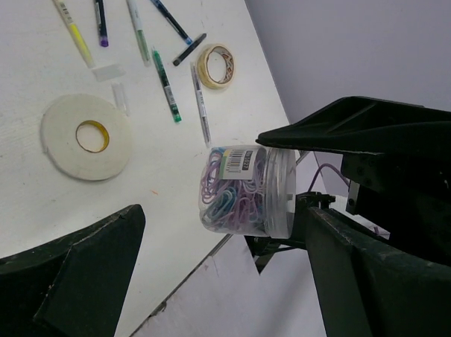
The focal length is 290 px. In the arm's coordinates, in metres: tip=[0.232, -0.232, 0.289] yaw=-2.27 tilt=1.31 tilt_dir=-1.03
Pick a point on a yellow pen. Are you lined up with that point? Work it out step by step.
Yellow pen: pixel (71, 23)
Where the gripper would land if lowered vertically: (41, 235)
Offset right in the image ≈ -0.016 m (measured parallel to the ground, though from here the point appears right of the landing spot)
Offset up in the image ≈ 0.263 m
Image right, in the arm's axes = (cos(yaw), sin(yaw)) = (cos(-2.27), sin(-2.27)) = (-0.644, -0.765)
Image up, in the arm's axes = (-sin(yaw), cos(yaw)) = (0.765, -0.644)
Move = offset right × image right + offset up × image up = -0.016 × (-0.644, -0.765) + 0.263 × (0.765, -0.644) = (0.211, -0.157) m
New position = tip + move = (0.232, -0.232) + (0.211, -0.157) = (0.443, -0.389) m
Length of the move = √(0.211² + (-0.157)²) = 0.263 m
Lined up (within 0.02 m)? 0.263 ≥ 0.02, so no
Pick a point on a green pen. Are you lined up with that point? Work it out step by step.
Green pen: pixel (168, 86)
Where the gripper would land if lowered vertically: (41, 235)
Offset right in the image ≈ 0.136 m
Offset up in the image ≈ 0.245 m
Image right, in the arm's axes = (cos(yaw), sin(yaw)) = (cos(-2.27), sin(-2.27)) = (-0.644, -0.765)
Image up, in the arm's axes = (-sin(yaw), cos(yaw)) = (0.765, -0.644)
Move = offset right × image right + offset up × image up = 0.136 × (-0.644, -0.765) + 0.245 × (0.765, -0.644) = (0.100, -0.262) m
New position = tip + move = (0.232, -0.232) + (0.100, -0.262) = (0.332, -0.494) m
Length of the move = √(0.100² + (-0.262)²) = 0.280 m
Lined up (within 0.02 m)? 0.280 ≥ 0.02, so no
